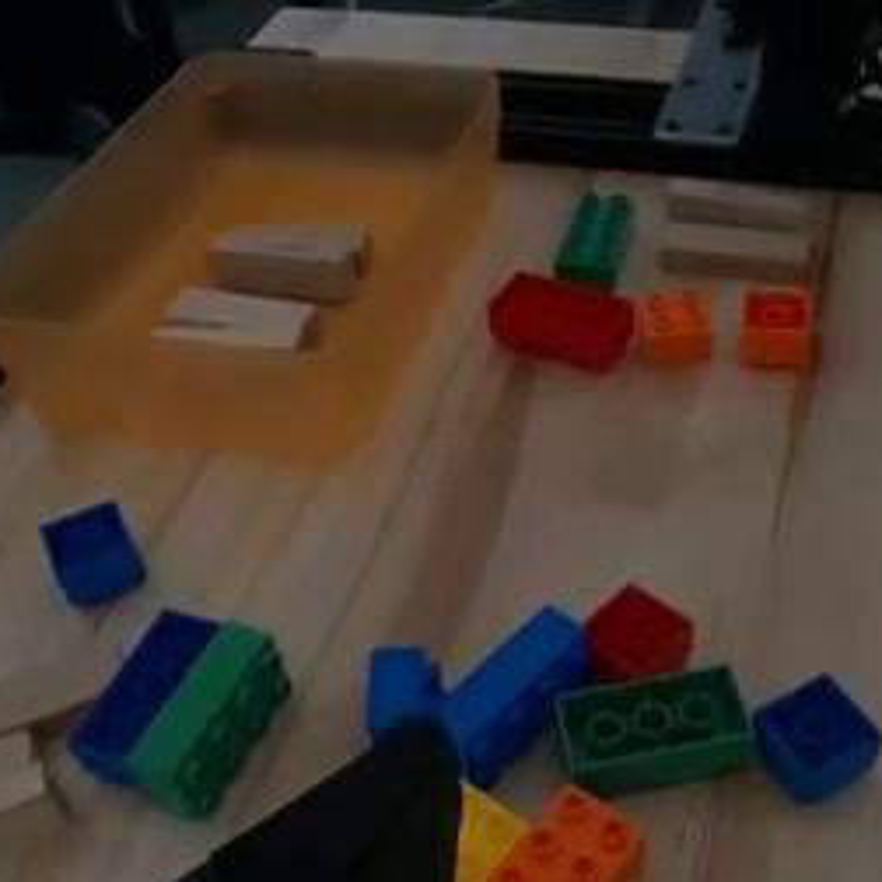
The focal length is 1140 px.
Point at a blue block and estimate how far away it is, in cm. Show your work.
Location: (820, 736)
Opposite edges: (784, 695), (847, 783)
Size in the image = √((847 - 784)² + (783 - 695)²) = 108 px
True size ≈ 3.7 cm
Depth = focal length · true size / size in the image = 1140 · 3.7 / 108 = 39.1 cm
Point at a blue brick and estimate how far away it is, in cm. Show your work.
Location: (540, 663)
Opposite edges: (484, 659), (545, 726)
Size in the image = √((545 - 484)² + (726 - 659)²) = 91 px
True size ≈ 3.2 cm
Depth = focal length · true size / size in the image = 1140 · 3.2 / 91 = 40.1 cm
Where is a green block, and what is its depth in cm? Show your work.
Location: (656, 733)
Opposite edges: (563, 749), (746, 716)
Size in the image = √((746 - 563)² + (749 - 716)²) = 186 px
True size ≈ 6.5 cm
Depth = focal length · true size / size in the image = 1140 · 6.5 / 186 = 39.8 cm
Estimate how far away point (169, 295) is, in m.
0.60
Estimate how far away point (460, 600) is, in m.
0.46
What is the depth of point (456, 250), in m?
0.60
